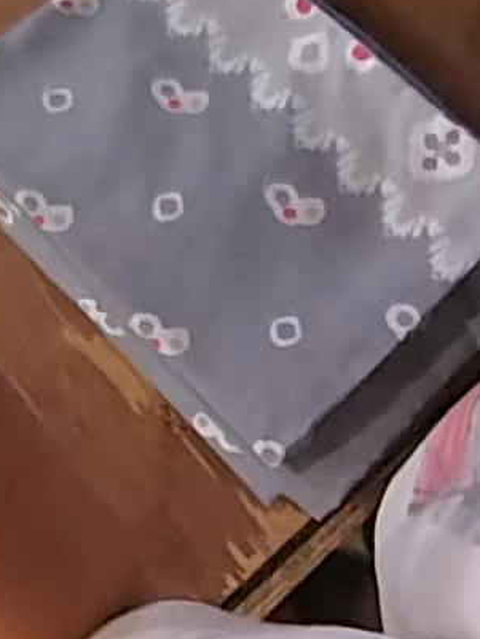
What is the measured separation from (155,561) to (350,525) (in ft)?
0.42

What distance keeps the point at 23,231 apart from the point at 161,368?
4.95 inches

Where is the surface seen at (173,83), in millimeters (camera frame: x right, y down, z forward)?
(-44, -153, 591)

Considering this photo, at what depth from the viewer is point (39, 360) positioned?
60.3 centimetres

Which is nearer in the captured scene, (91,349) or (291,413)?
(291,413)

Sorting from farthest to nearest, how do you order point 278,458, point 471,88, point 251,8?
point 471,88
point 251,8
point 278,458

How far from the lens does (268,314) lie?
0.56m

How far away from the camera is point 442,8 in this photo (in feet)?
2.23

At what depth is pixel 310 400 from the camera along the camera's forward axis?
549mm

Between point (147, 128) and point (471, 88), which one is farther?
point (471, 88)

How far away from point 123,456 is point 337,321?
0.540 feet

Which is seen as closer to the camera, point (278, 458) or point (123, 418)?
point (278, 458)

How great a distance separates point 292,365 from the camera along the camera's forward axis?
55.5 centimetres

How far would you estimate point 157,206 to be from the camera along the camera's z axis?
56.2cm

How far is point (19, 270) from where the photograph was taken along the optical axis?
615 millimetres

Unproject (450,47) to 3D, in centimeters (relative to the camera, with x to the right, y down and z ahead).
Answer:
(15.5, -20.1, 68.0)

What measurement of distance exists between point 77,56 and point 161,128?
0.256 ft

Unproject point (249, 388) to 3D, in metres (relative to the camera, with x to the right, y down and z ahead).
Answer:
(0.005, 0.041, 0.552)

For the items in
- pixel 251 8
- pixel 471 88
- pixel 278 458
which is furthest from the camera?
pixel 471 88

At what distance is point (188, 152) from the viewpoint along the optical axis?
575 mm

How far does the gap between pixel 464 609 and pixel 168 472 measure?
1.100ft

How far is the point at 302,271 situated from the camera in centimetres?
56.4

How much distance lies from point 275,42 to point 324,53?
0.110 feet
